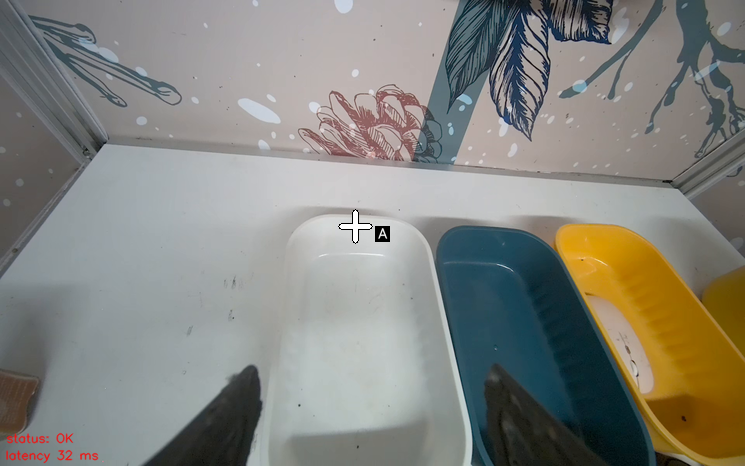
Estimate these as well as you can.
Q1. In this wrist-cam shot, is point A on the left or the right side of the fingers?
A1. left

